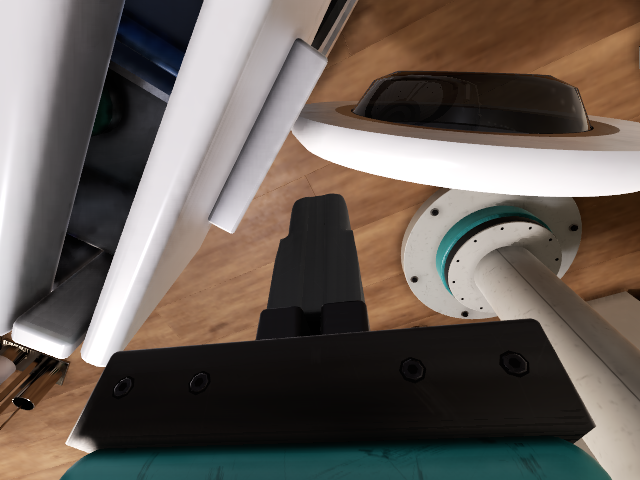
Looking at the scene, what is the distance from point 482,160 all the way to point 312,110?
25.0 centimetres

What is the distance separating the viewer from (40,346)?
12.2 cm

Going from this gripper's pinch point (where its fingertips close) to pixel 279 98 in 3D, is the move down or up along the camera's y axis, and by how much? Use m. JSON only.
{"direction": "up", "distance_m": 0.060}

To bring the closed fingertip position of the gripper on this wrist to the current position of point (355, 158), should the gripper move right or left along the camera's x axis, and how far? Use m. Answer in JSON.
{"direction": "right", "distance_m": 0.030}

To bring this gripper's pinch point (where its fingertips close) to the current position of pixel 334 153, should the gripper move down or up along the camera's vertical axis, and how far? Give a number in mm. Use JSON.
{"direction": "up", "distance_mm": 82}

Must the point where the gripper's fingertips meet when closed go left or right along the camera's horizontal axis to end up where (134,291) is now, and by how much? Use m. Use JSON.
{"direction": "left", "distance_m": 0.068}

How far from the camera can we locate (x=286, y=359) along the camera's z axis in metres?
0.065

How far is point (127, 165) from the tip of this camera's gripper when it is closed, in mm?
138

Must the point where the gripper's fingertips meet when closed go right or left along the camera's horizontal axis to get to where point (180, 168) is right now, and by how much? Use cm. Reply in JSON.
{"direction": "left", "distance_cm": 4.2}

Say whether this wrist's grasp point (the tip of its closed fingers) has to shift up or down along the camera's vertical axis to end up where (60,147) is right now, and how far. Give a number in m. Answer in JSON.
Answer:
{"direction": "up", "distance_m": 0.024}

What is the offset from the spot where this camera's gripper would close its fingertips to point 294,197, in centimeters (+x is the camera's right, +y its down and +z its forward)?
(-8.2, -12.9, 84.3)

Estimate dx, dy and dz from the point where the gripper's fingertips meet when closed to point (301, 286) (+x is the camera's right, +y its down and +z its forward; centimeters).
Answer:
(-0.8, 1.6, -4.5)

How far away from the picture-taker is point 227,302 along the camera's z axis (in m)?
1.179

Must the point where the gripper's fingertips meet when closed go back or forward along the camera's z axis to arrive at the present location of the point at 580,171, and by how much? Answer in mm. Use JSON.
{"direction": "forward", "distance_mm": 101}

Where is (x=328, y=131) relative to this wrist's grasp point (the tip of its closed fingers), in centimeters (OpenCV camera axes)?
(0.6, -10.2, 17.3)

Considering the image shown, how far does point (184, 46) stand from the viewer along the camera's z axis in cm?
15.5

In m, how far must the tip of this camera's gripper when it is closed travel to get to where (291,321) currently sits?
0.059

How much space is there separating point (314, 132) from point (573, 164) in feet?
0.721

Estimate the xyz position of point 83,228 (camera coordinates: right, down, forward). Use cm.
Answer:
(-11.6, -0.6, 15.3)

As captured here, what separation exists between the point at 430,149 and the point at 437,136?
0.079 feet
